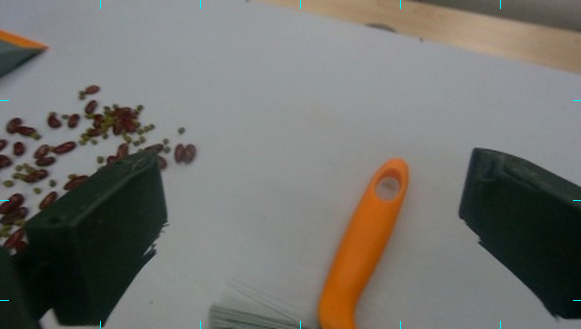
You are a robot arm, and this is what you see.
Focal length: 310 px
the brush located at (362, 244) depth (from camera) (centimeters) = 17.6
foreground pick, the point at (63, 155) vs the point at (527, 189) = point at (527, 189)
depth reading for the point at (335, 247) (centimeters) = 19.1
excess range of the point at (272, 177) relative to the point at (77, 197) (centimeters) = 15.9
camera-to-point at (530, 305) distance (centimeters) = 16.7
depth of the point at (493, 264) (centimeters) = 18.0
